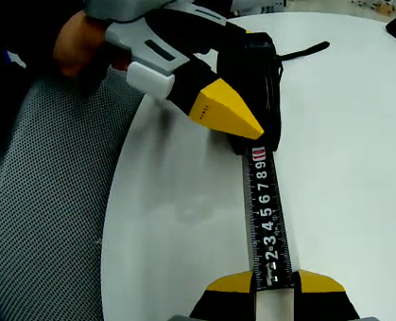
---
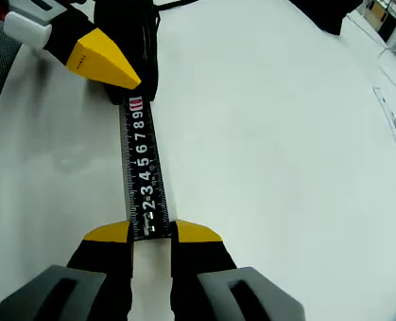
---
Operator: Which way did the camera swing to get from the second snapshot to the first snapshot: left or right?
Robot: left
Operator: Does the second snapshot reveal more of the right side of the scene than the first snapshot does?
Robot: yes
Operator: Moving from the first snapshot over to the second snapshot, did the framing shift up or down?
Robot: down
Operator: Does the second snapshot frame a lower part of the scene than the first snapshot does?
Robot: yes
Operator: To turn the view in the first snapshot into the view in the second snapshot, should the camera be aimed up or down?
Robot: down
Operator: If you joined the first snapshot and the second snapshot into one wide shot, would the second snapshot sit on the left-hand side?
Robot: no
